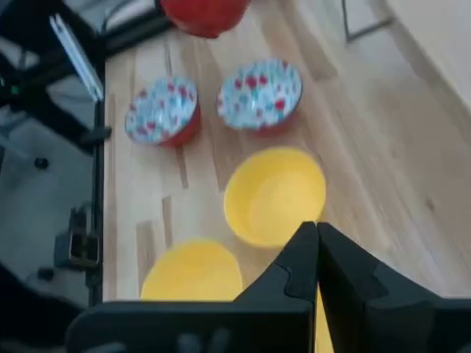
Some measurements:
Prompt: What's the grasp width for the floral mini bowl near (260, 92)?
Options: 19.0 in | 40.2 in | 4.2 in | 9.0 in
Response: 4.2 in

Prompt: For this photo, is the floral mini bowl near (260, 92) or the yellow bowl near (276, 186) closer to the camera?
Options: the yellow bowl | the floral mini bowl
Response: the yellow bowl

